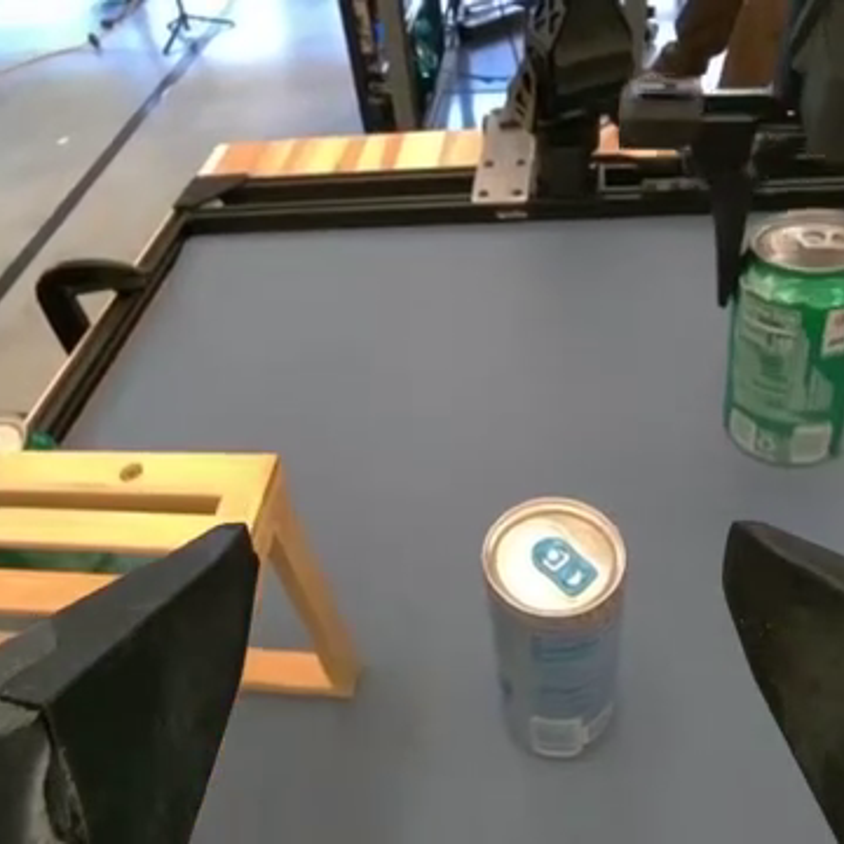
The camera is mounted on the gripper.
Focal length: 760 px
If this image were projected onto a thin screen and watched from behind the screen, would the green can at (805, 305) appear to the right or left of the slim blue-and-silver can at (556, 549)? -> left
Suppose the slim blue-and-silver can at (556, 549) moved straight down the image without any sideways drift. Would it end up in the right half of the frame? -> yes
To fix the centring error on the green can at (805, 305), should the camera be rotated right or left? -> right
